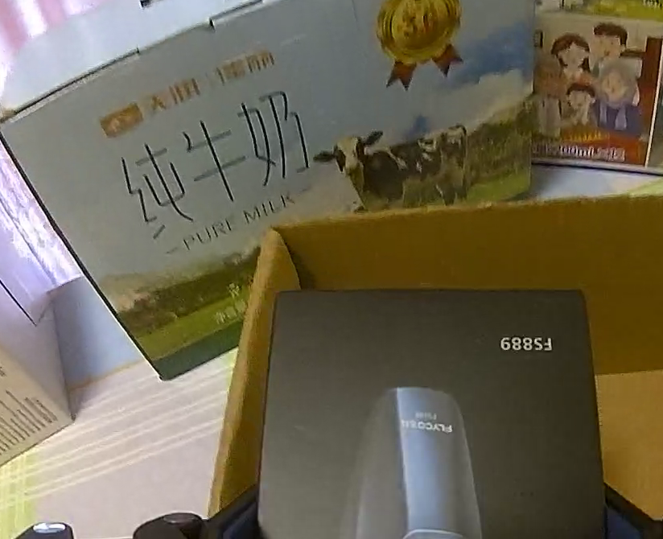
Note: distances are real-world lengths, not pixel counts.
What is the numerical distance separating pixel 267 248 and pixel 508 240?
9.7 cm

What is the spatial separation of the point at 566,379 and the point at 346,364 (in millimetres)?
51

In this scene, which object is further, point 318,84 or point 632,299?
point 318,84

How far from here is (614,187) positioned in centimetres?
40.4

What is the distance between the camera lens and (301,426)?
0.430 ft

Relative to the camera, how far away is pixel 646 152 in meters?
0.392

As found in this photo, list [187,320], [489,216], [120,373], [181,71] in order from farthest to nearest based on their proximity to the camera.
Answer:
[120,373] > [187,320] > [181,71] > [489,216]

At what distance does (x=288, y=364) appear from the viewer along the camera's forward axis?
13.9 cm

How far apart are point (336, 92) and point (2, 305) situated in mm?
239

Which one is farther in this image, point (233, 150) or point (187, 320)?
point (187, 320)

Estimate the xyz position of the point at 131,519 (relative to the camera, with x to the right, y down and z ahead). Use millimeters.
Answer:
(-120, 138, 311)

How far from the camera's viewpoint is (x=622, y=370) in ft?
0.975

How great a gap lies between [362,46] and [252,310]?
14.4cm

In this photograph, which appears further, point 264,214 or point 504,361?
point 264,214

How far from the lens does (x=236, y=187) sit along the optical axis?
0.304 meters

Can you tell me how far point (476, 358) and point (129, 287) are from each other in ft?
0.765

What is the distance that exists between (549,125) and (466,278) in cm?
21.1

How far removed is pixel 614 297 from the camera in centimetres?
25.4

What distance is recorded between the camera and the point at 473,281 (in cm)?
25.6

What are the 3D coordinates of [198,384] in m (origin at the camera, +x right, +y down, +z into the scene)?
(-0.085, 0.069, 0.366)

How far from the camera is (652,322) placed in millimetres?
265

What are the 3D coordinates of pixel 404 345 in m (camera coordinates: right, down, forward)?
(0.017, 0.017, 0.137)

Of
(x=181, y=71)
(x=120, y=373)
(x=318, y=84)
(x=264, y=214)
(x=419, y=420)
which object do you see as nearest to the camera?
(x=419, y=420)
